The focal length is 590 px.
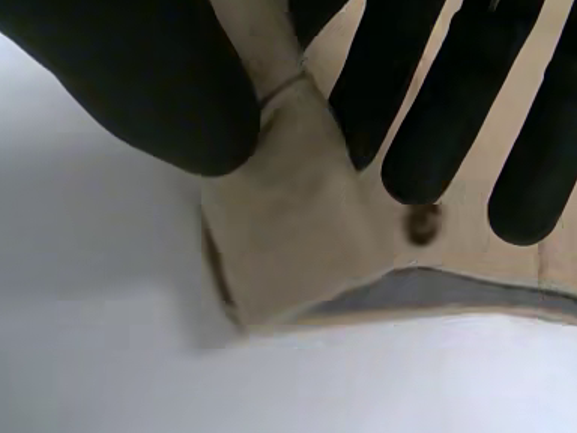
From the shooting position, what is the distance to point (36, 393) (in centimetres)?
16.2

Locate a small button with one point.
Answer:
(424,224)

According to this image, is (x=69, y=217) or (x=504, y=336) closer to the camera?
(x=69, y=217)

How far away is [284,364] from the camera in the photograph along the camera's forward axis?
19.8 cm

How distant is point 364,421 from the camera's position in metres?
0.209

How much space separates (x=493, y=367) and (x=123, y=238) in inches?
6.51

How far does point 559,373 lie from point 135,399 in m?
0.206

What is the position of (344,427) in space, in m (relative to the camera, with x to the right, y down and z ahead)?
(0.020, 0.074, 0.204)

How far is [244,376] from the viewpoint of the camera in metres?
0.190

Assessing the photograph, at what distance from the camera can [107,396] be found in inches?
6.69

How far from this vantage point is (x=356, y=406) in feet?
0.684

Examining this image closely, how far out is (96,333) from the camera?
0.561ft

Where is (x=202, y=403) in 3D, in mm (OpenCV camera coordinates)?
(-26, 57, 182)

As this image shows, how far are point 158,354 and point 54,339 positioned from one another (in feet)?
0.095

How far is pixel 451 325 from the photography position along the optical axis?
24.1 centimetres
